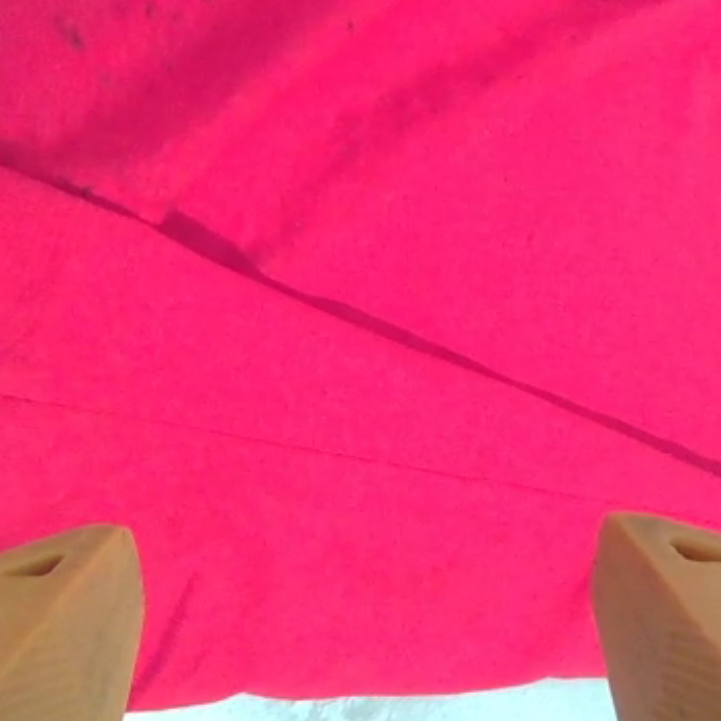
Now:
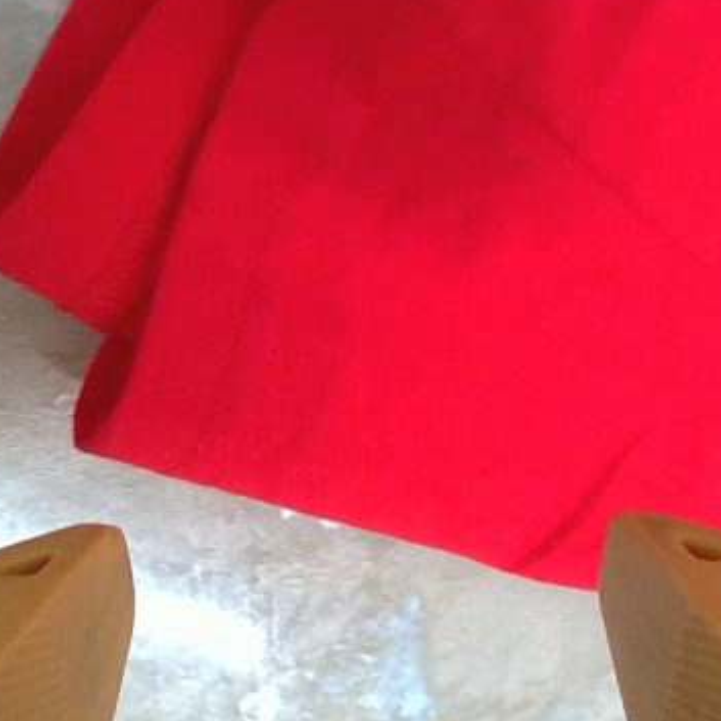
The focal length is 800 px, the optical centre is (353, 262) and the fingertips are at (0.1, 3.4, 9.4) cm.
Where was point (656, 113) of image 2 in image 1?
[97, 348]
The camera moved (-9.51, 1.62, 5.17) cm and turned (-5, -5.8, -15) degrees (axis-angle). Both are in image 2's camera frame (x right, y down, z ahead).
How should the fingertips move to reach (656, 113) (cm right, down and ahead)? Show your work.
In image 1: (97, 348)
Lens distortion: small
With the camera's turn undone = (97, 348) rotated by (5, 5.8, 15) degrees = (179, 221)
Shift in x = 179 - 656 = -477 px
Pixels from centre = 179 - 353 = -174 px
Depth = (focal length * move right - pixels from centre * move ahead) / shift = (800 * (-9.51) - (-174) * 5.17) / (-477) = (-7608 - (-899.58)) / (-477) = -6708.42 / (-477) = 14.1 cm
Right of the camera = (x - centre x) * depth / focal length = (656 - 353) * 14.1 / 800 = 5.3 cm
Down from the camera = (y - centre y) * depth / focal length = (113 - 262) * 14.1 / 800 = -2.6 cm
Offset = (right, down, depth) - fingertips = (5.3, -2.6, 14.1) - (0.1, 3.4, 9.4) = (5.2, -6.0, 4.7) cm
Would the fingertips close on that exact spot? no
